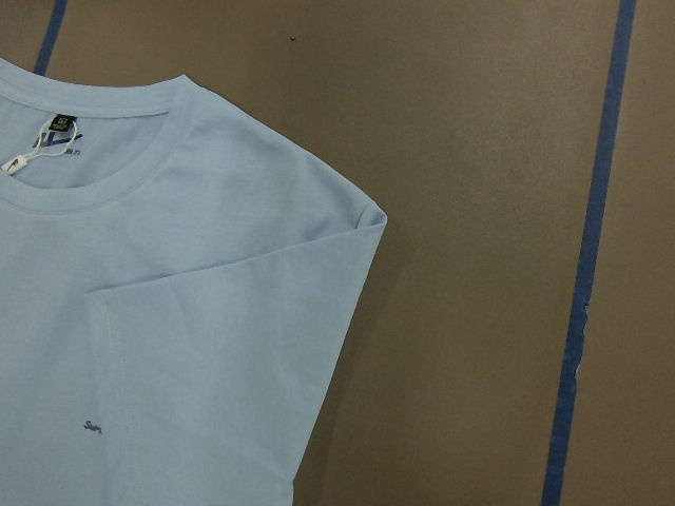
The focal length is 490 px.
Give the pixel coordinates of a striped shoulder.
No striped shoulder in view, so I can't say.

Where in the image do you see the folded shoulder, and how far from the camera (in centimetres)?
(315,222), 31.8 centimeters

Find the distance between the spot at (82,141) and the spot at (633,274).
Roughly 37.7 centimeters.

